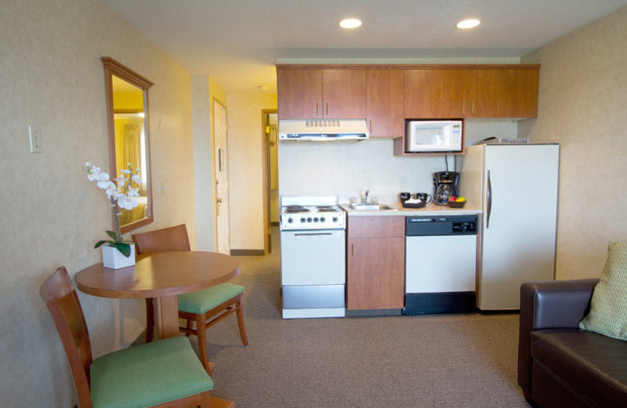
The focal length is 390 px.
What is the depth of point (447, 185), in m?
3.791
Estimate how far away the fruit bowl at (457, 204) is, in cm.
348.4
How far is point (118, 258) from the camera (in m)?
2.117
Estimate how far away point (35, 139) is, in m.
1.785
